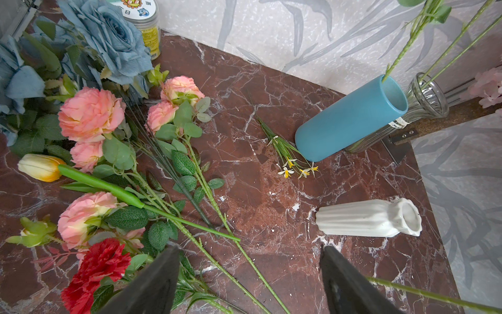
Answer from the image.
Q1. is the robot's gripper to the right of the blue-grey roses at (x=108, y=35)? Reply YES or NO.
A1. YES.

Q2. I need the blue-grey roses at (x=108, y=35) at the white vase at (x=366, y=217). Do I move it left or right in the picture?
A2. right

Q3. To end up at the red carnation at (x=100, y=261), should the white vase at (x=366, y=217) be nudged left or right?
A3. left

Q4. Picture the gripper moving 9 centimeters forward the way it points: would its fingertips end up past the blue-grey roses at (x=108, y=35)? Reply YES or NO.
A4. NO.

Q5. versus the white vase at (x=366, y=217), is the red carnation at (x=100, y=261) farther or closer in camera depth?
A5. closer

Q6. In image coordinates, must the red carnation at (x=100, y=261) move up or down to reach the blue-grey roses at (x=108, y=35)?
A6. up

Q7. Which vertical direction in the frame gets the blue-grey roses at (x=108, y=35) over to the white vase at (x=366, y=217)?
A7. down

